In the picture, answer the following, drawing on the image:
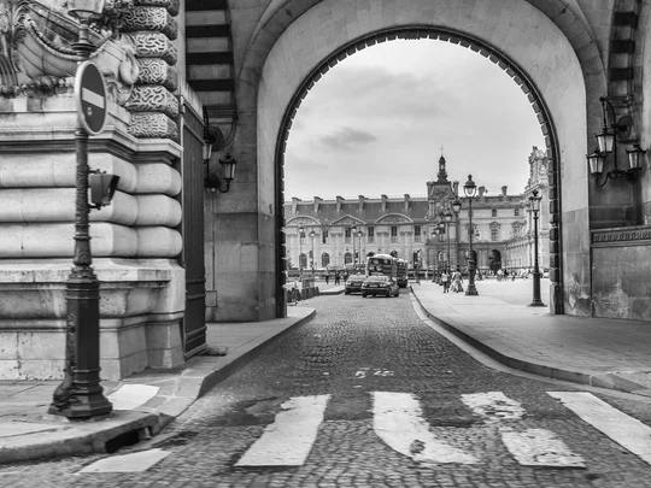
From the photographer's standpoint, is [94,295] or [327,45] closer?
[94,295]

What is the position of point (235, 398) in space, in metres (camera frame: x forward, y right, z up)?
(8.26, -0.96, -1.65)

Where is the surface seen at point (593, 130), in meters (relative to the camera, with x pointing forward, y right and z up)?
(18.61, 6.45, 2.73)

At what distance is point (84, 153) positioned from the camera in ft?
21.6

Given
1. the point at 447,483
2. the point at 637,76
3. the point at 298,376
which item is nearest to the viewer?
the point at 447,483

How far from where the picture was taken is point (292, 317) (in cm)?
2081

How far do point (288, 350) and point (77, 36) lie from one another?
6612mm

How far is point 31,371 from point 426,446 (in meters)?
4.72

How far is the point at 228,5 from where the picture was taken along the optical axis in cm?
1846

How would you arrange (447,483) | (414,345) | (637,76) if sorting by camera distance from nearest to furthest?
(447,483) < (414,345) < (637,76)

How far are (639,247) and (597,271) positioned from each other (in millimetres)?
1584

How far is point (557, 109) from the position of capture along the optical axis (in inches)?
821

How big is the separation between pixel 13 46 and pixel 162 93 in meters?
1.73

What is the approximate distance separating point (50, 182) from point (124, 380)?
233 centimetres

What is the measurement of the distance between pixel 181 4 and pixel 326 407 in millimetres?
6383

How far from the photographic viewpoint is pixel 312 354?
41.1ft

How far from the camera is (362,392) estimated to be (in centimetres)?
852

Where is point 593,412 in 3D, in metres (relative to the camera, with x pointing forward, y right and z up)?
(7.15, 2.48, -1.56)

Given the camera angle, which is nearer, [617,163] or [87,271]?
[87,271]

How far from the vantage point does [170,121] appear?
963 cm

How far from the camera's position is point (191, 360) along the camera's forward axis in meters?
10.3

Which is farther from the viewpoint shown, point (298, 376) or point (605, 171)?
point (605, 171)

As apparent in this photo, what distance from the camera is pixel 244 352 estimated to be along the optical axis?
11.4 metres
